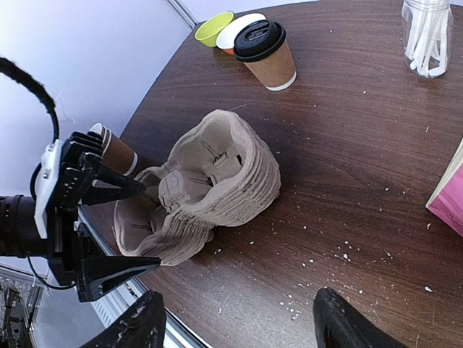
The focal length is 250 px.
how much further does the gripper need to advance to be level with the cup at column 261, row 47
Measured along the approach axis, the fingertips are short of the cup at column 261, row 47 by 301mm.
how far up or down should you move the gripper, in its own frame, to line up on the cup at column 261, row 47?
In the gripper's frame, the vertical correction needed to align with the cup at column 261, row 47 is 124mm up.
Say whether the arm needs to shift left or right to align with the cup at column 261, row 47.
With respect to the fingers, the cup at column 261, row 47 is located on the right.
